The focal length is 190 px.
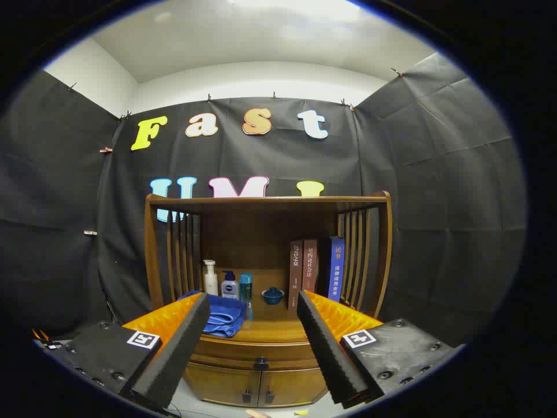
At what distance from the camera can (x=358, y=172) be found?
1.199 m

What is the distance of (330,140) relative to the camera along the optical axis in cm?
124.3

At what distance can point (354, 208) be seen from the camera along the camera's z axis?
0.507 m

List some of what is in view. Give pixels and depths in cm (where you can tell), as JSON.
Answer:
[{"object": "teal bottle", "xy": [245, 287], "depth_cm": 53.5}, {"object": "slatted side rail", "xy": [362, 255]}, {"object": "wooden cabinet", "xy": [255, 382]}, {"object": "white pump bottle", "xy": [211, 279], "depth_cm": 53.7}, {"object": "countertop", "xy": [267, 331], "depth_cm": 38.2}]

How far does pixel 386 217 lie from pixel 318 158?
92.2 cm

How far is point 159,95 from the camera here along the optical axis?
4.193ft

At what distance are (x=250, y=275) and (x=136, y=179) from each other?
42.51 inches

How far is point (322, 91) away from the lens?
1437 mm

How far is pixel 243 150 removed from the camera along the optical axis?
1.164 meters

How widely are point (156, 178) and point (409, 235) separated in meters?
1.521

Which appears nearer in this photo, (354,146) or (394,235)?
(394,235)

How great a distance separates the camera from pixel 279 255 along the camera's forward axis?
0.685 m

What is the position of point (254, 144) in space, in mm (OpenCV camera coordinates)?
(-149, -493, 1187)

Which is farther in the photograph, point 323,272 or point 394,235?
point 394,235

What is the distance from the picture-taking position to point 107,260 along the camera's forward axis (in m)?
0.835

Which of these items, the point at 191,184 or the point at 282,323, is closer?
the point at 282,323

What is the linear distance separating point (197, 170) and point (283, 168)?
53.7 centimetres

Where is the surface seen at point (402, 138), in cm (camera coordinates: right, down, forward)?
(77.2, -49.4, 90.0)
